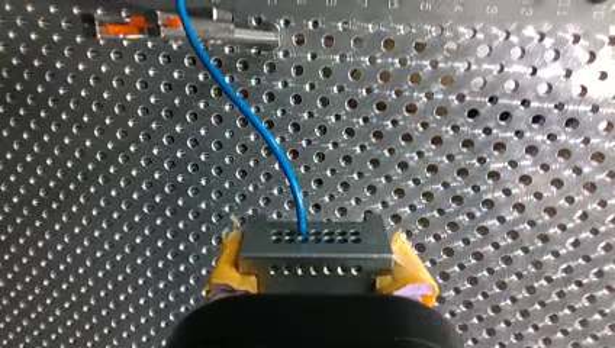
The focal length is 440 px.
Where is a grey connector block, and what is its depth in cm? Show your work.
Location: (329, 261)
Opposite edges: (240, 253), (390, 253)
Apparent span = 390 − 240 = 150 px
Real span ≈ 4.3 cm
Distance from the camera = focal length × real span / apparent span = 440 × 4.3 / 150 = 12.6 cm
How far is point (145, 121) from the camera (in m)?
0.340
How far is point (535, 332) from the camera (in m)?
0.325
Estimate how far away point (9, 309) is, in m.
0.433
